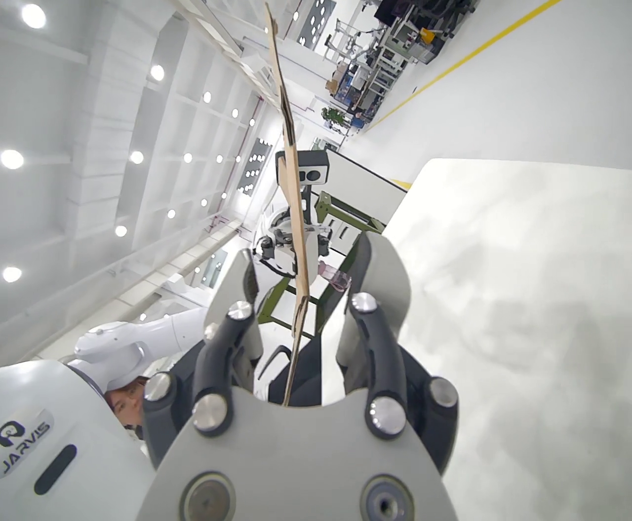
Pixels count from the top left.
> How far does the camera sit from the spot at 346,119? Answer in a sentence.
I'd estimate 5.10 metres.
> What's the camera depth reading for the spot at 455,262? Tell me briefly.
Approximately 0.34 metres.
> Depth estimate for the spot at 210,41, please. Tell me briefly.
About 4.14 metres from the camera.
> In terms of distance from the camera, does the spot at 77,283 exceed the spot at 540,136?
yes
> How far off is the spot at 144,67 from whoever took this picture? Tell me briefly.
Looks like 3.54 metres.
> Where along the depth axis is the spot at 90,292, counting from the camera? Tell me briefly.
About 4.01 metres from the camera.
